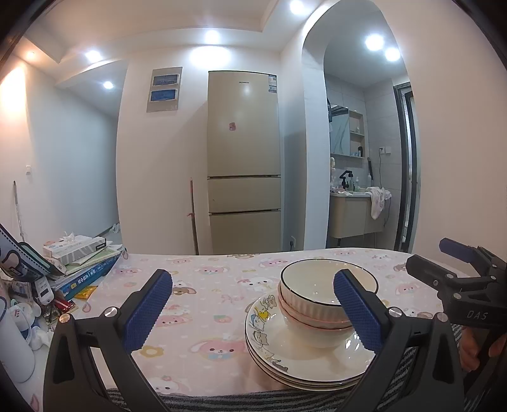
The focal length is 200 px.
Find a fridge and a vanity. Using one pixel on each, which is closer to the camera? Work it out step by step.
Fridge: pixel (243, 132), depth ≈ 125.8 cm
Vanity: pixel (351, 208), depth ≈ 164.3 cm
Depths: 125.8 < 164.3
Closer: fridge
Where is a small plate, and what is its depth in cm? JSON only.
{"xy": [275, 345], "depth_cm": 20.4}
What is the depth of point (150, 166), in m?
1.58
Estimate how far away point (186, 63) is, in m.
1.46
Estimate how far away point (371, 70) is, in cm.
150.7
